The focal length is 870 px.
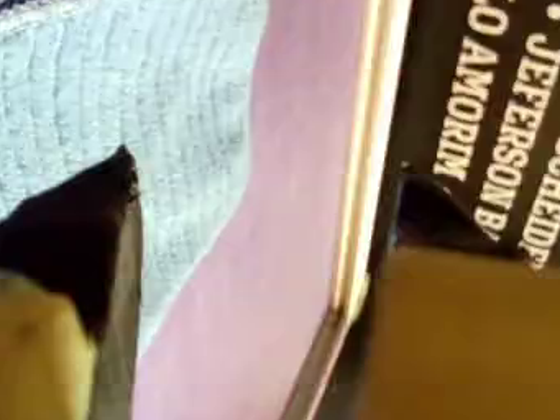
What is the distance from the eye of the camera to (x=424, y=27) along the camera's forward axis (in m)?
0.63

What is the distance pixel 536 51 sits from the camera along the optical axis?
0.61 m

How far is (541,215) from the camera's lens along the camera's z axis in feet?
2.39

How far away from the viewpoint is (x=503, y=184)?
0.72 meters

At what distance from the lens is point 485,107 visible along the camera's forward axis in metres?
0.67

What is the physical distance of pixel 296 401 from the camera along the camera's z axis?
30.14 inches

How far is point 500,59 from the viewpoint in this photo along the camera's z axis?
62.7cm

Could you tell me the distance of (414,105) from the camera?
0.69m

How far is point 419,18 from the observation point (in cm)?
62.5
